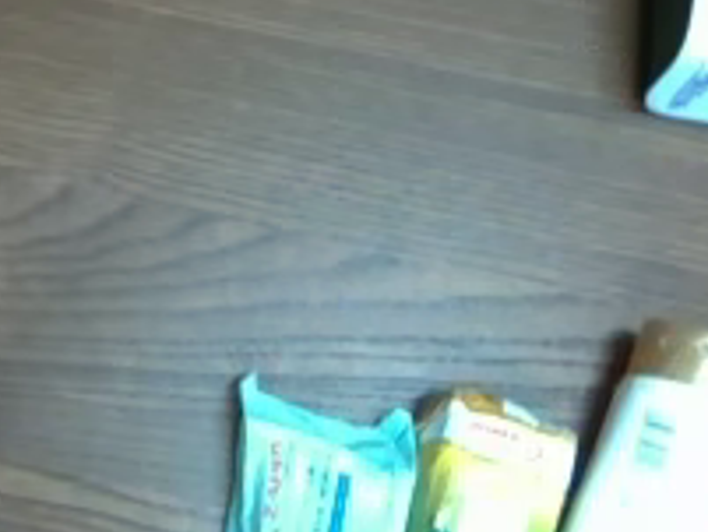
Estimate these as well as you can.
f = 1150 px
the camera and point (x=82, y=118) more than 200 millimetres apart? Yes.
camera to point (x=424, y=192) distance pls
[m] I'd estimate 0.531 metres.
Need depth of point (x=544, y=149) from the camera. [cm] 54.6 centimetres, roughly.
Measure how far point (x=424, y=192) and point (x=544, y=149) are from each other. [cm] Straight line: 6.0 centimetres.
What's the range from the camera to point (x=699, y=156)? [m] That's 0.561 metres.
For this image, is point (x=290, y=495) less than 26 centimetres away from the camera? No.
